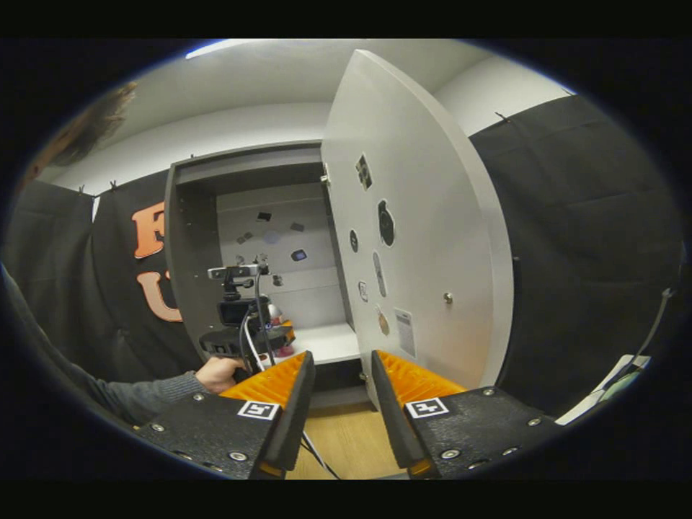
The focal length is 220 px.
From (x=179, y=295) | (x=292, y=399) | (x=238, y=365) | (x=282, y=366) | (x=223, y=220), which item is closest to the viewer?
(x=292, y=399)

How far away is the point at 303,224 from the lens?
31.67 inches

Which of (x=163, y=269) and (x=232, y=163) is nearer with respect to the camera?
(x=232, y=163)

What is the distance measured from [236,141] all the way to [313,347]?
1246mm

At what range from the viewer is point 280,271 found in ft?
2.571

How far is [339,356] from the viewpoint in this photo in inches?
20.14

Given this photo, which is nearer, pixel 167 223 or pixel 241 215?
pixel 167 223

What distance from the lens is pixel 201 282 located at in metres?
0.496

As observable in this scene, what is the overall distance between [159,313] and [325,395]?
2.903 ft

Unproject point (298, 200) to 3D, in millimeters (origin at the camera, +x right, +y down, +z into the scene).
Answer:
(-176, -258, 787)

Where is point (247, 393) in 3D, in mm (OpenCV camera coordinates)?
(-49, 75, 80)

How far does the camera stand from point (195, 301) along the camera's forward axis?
44.0cm

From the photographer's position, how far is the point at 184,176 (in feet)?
1.214

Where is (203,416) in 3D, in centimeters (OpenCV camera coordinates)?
(-5.6, 6.8, 4.6)

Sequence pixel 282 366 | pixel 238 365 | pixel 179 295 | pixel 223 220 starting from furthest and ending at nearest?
1. pixel 223 220
2. pixel 179 295
3. pixel 238 365
4. pixel 282 366

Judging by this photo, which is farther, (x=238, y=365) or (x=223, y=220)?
(x=223, y=220)

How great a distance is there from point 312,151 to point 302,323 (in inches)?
26.75

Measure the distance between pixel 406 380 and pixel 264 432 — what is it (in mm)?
81

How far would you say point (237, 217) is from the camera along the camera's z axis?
721 millimetres

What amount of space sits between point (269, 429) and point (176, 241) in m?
0.503

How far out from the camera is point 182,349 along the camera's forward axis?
787 millimetres

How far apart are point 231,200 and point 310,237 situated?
350mm

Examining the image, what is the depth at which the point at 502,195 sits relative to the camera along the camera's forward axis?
81.8 centimetres
